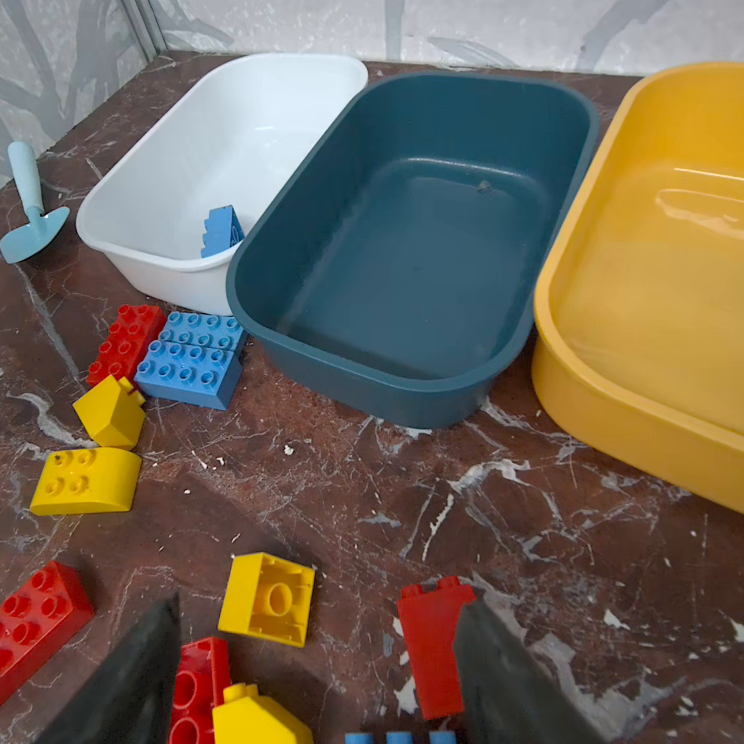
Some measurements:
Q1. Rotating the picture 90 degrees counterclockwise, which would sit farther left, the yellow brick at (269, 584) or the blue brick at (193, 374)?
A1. The blue brick.

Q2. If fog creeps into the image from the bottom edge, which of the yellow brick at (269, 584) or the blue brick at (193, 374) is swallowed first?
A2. The yellow brick.

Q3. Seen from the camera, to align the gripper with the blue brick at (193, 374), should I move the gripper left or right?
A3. Left.

